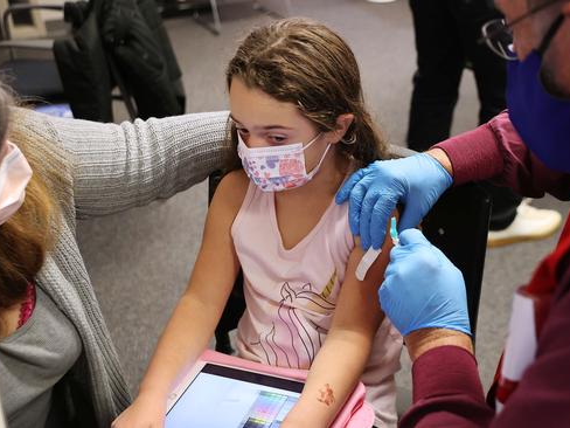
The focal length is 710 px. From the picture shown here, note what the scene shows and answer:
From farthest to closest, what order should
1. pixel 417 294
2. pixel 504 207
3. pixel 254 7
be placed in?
pixel 254 7
pixel 504 207
pixel 417 294

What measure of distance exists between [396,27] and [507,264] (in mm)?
2528

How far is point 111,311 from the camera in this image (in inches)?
97.9

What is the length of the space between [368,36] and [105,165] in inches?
134

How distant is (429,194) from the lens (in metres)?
1.20

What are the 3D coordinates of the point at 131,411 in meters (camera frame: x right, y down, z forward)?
(-0.26, 0.34, 1.23)

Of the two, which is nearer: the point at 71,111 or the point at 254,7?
the point at 71,111

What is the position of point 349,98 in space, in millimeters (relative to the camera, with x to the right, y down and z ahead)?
(118, -209, 1278)

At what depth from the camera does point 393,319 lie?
1058 mm

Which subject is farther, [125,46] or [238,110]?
[125,46]

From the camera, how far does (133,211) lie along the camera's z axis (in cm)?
304

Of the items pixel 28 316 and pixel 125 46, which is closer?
pixel 28 316

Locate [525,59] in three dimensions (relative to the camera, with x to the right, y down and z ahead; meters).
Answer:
(0.26, -0.17, 0.75)

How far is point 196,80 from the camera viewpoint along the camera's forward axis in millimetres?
4082

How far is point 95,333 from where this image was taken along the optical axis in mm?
1286

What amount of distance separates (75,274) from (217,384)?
318 millimetres

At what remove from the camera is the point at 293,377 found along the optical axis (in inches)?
49.2

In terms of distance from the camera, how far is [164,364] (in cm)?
129

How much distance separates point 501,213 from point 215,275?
149 cm

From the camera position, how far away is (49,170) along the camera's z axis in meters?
1.24

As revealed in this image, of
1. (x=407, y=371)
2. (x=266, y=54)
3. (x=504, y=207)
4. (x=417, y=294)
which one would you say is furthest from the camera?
(x=504, y=207)

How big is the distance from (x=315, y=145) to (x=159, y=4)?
4142 millimetres

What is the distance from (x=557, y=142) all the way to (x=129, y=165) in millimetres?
822
